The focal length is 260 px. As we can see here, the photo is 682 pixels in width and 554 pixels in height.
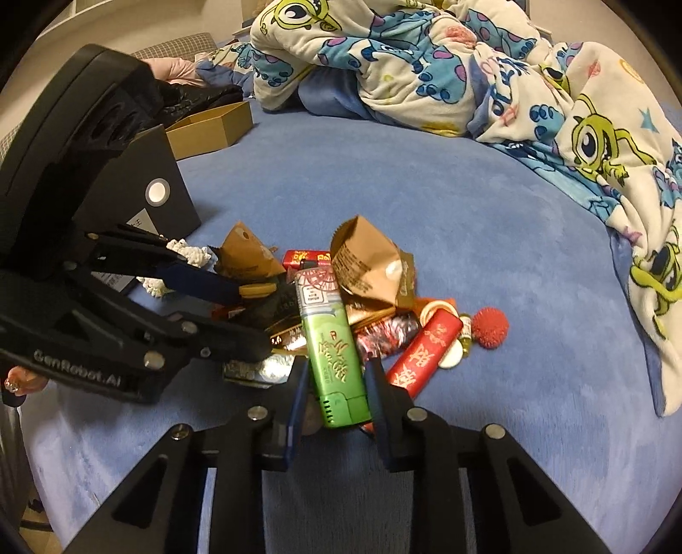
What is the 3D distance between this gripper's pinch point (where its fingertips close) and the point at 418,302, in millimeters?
61

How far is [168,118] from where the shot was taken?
669 millimetres

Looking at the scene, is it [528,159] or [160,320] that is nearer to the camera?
[160,320]

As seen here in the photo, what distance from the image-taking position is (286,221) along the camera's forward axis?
23.8 centimetres

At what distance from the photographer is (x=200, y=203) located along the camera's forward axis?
11.51 inches

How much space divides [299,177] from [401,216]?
149 millimetres

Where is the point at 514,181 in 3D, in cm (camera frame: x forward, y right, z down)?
(27.8, 24.8, -15.6)

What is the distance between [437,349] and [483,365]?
35 mm

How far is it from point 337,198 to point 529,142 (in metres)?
0.403

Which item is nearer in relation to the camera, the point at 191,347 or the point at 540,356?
the point at 191,347

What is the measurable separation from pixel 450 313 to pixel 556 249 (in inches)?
6.68

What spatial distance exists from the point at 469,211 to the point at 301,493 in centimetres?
27.0

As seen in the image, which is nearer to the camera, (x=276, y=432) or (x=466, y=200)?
(x=276, y=432)

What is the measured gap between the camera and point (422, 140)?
38.0 cm

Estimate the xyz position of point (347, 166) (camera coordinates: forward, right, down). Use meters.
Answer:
(0.312, 0.015, -0.165)

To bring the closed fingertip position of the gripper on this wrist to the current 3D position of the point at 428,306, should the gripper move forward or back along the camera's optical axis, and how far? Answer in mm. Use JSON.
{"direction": "forward", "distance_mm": 20}

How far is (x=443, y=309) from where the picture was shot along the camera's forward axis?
0.143m

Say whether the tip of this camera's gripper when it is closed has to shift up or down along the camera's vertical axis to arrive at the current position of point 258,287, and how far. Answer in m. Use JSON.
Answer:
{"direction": "up", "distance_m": 0.041}

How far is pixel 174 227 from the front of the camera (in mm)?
223

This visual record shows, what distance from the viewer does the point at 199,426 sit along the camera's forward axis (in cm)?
12.2

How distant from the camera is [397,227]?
21.9cm

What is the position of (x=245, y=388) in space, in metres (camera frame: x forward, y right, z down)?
(0.138, -0.052, 0.054)

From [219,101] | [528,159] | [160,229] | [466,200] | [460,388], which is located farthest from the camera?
[219,101]

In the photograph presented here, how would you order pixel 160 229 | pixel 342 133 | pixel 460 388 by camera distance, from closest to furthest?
pixel 460 388, pixel 160 229, pixel 342 133

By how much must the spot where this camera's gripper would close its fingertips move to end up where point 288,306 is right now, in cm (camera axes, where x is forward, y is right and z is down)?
(1.7, -2.8, -2.9)

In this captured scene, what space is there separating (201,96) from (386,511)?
1.268 meters

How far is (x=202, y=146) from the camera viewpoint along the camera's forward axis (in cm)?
45.5
